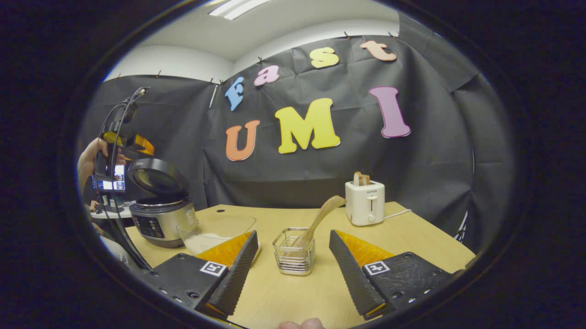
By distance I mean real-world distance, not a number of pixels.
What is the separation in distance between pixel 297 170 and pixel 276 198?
23.7cm

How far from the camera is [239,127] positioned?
1.002 meters

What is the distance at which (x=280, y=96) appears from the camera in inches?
33.25

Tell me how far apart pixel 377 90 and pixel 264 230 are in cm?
94.2

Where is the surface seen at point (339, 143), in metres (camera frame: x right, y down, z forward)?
(0.237, -0.194, 0.703)

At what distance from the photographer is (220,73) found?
1.239 metres

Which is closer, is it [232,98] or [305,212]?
[305,212]

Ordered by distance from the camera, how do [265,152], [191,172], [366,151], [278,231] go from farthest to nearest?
[191,172], [265,152], [366,151], [278,231]

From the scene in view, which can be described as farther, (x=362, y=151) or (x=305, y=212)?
(x=305, y=212)

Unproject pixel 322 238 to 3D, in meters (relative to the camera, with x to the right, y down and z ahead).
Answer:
(0.102, 0.228, 0.452)

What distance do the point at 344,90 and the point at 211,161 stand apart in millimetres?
1112

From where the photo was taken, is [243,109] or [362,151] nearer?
[362,151]

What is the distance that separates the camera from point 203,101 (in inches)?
42.52

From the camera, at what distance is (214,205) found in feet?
3.748

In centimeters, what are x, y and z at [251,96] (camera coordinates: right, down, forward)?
(-31.0, -71.6, 97.0)

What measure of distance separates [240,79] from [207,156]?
2.833 feet

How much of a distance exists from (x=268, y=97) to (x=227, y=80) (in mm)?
717

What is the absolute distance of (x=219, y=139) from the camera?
108.7cm

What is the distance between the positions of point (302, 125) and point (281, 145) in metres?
0.175

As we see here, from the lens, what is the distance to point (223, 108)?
3.611ft

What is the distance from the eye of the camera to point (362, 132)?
643 mm

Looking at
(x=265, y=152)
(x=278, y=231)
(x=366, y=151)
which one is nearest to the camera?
(x=278, y=231)

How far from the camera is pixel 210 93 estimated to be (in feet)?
3.673
